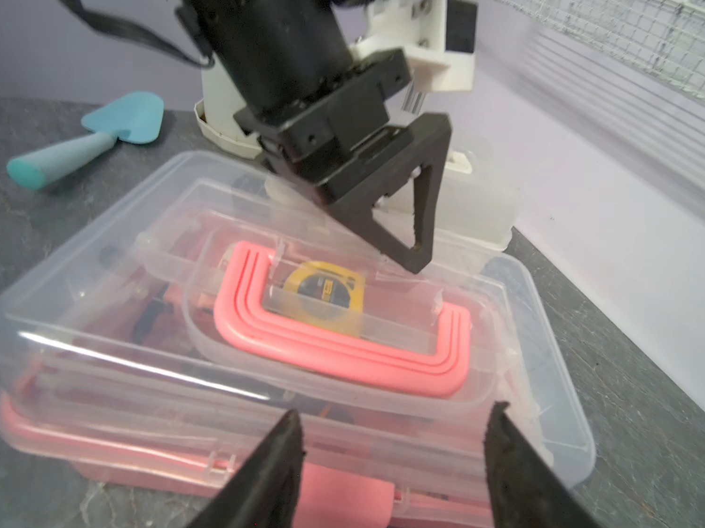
distance from camera to point x=631, y=434: 11.9 inches
nearest pick (point x=620, y=288, point x=368, y=380): point x=368, y=380
straight-line distance point x=620, y=288 to point x=669, y=433: 7.6 inches
measured depth of point x=101, y=504: 7.5 inches
point x=368, y=380 distance from point x=631, y=434: 13.5 inches
